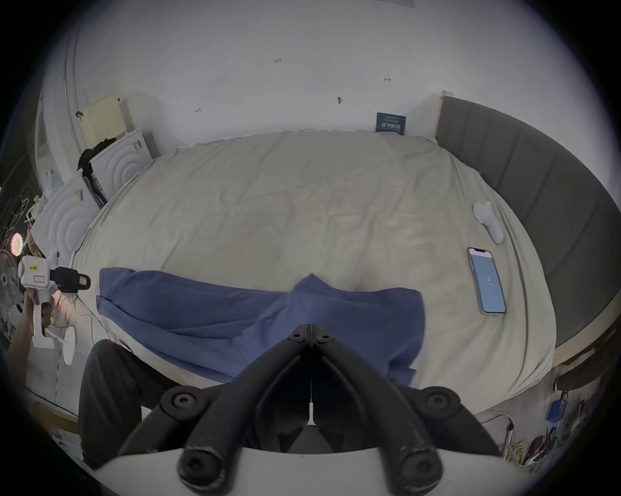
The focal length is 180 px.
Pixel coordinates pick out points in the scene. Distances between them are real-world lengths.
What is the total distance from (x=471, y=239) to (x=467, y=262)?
0.247 ft

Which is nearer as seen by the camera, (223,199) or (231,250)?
(231,250)

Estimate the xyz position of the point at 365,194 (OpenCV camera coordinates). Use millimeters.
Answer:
(131, -127, 414)

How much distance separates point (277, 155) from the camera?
0.623 metres

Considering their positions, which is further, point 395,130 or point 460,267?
point 395,130

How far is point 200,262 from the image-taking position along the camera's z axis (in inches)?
12.53

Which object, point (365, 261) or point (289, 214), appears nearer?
point (365, 261)

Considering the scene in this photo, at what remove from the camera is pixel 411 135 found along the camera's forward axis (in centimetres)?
88.2

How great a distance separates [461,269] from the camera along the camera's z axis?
10.36 inches

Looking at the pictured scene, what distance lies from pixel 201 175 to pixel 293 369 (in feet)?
2.398

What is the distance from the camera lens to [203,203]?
446 millimetres

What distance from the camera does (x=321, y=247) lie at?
0.324 metres

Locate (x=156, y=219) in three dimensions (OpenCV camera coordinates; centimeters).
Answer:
(-47.0, -8.7, 42.8)

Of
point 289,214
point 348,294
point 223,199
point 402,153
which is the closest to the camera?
point 348,294

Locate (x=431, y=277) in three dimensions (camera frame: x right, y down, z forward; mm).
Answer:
(204, 49, 264)

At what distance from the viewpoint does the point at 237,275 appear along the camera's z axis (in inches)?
11.65

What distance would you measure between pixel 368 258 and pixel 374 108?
3.322 ft

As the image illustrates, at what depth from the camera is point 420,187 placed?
0.421m

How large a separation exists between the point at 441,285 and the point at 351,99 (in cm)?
106.6

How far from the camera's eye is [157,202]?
0.498 m

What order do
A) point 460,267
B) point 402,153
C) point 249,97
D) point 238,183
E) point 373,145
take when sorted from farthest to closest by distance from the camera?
point 249,97, point 373,145, point 402,153, point 238,183, point 460,267

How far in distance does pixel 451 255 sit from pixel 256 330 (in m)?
0.360

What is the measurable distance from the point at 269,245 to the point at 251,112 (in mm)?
1085
